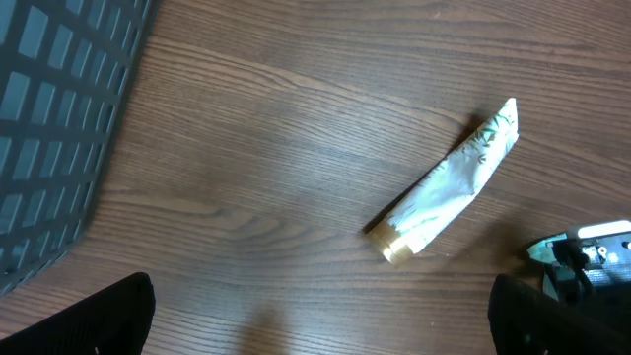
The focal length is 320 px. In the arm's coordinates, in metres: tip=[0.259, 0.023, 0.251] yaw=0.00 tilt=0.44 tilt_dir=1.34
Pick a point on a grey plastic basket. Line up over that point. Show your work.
Grey plastic basket: pixel (73, 40)
Going straight down, the gripper lands at: (290, 203)
Gap right in the image ≈ -0.150 m
Gap up in the image ≈ 0.122 m
Image right, in the arm's axes = (cos(yaw), sin(yaw)) = (cos(0.00), sin(0.00)) = (1.000, 0.000)
Image up, in the arm's axes = (-sin(yaw), cos(yaw)) = (0.000, 1.000)
Move = gap right × image right + gap up × image up = -0.150 × (1.000, 0.000) + 0.122 × (0.000, 1.000) = (-0.150, 0.122) m
New position = tip + move = (0.259, 0.023) + (-0.150, 0.122) = (0.109, 0.145) m
Length of the move = √((-0.150)² + 0.122²) = 0.193 m
Lined up to begin with (within 0.02 m)? 0.193 ≥ 0.02, so no
